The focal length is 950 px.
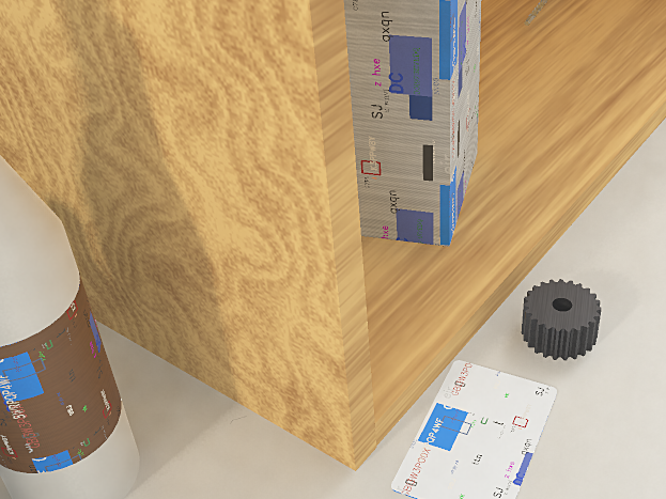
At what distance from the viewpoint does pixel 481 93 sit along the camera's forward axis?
65.1 cm

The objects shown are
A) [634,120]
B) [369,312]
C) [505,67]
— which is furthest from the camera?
[505,67]

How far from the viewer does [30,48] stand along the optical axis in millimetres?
409

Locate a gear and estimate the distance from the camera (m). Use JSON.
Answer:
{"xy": [560, 320], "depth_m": 0.474}

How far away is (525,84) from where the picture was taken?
656 millimetres

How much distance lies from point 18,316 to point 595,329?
28.1cm

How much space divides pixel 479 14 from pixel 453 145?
3.36 inches

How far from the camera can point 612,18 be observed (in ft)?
2.362

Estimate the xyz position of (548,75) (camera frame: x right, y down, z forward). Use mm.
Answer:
(152, -122, 663)

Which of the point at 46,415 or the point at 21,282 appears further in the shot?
the point at 46,415

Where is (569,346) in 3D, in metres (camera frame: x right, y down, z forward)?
(0.119, 0.049, 0.476)

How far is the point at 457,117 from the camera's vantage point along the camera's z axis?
1.628 feet

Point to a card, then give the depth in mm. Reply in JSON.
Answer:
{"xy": [476, 441], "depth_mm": 445}

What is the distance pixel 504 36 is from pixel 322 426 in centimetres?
39.0

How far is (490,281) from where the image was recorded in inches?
19.90

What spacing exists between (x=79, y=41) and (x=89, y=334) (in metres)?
0.118

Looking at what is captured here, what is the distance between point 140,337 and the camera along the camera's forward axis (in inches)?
19.90

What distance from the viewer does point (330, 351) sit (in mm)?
393
